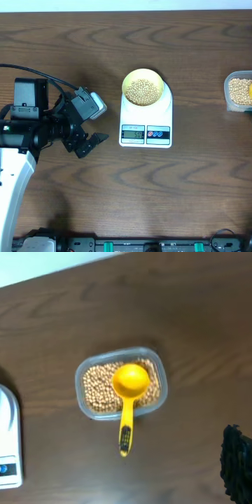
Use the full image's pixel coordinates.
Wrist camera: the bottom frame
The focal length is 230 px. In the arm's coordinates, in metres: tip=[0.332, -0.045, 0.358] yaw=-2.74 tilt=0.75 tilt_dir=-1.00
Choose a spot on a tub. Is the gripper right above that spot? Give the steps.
Tub: pixel (98, 392)
Where the gripper would land: (127, 451)
Error right in the image ~ -0.051 m
Error up in the image ~ 0.107 m
Image right, in the arm's axes = (cos(yaw), sin(yaw)) = (cos(-2.74), sin(-2.74)) = (-0.920, -0.391)
Image up, in the arm's axes = (-sin(yaw), cos(yaw)) = (0.391, -0.920)
Move = error right * image right + error up * image up = -0.051 * (-0.920, -0.391) + 0.107 * (0.391, -0.920) = (0.089, -0.078) m
Target = tip + move = (0.332, -0.045) + (0.089, -0.078) = (0.421, -0.123) m
Distance to move = sqrt(0.089**2 + (-0.078)**2) = 0.118 m
Lined up (within 0.02 m)? 0.118 >= 0.02, so no
